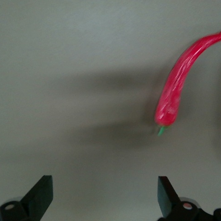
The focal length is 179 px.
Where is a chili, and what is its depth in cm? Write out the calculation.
Pixel: (180, 83)
Opposite edges: (155, 122), (211, 34)
Apparent span = sqrt((211 - 155)**2 + (122 - 34)**2) = 104 px
Real span ~ 14.3 cm
Depth = focal length * real span / apparent span = 179 * 14.3 / 104 = 24.6 cm
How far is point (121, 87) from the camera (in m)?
0.272
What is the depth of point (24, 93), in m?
0.275
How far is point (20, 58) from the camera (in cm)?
25.8
